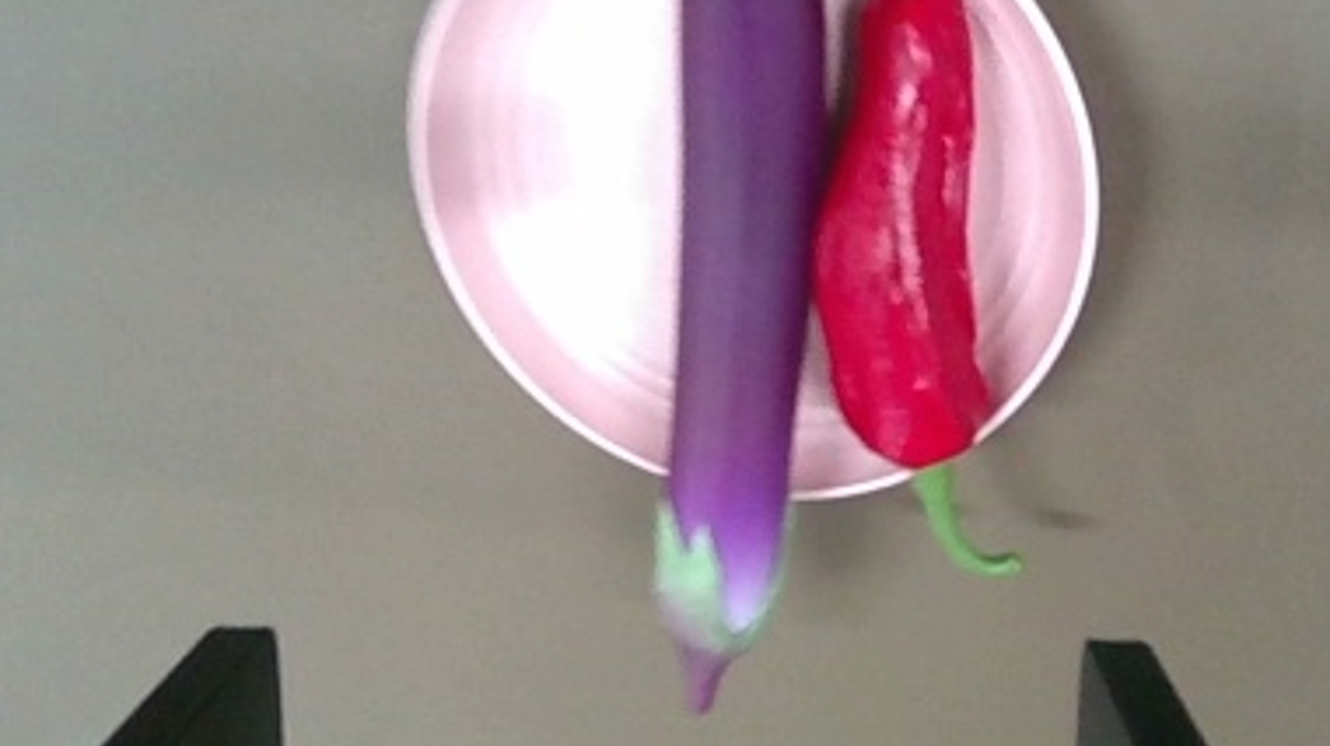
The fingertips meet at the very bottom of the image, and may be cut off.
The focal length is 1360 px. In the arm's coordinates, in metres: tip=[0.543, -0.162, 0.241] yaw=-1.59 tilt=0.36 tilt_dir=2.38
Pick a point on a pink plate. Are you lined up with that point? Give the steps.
Pink plate: at (530, 145)
Where the gripper would land: (914, 189)
Gap right in the picture ~ -0.122 m
Gap up in the picture ~ -0.007 m (measured parallel to the ground, though from here the point appears above the landing spot)
Picture right, in the arm's axes = (cos(yaw), sin(yaw)) = (cos(-1.59), sin(-1.59)) = (-0.019, -1.000)
Picture up, in the arm's axes = (-sin(yaw), cos(yaw)) = (1.000, -0.019)
Move = gap right * picture right + gap up * picture up = -0.122 * (-0.019, -1.000) + (-0.007) * (1.000, -0.019) = (-0.005, 0.122) m
Target = tip + move = (0.543, -0.162) + (-0.005, 0.122) = (0.538, -0.040) m
Length of the move = sqrt((-0.005)**2 + 0.122**2) = 0.122 m
Lined up (within 0.02 m)? 0.122 >= 0.02, so no
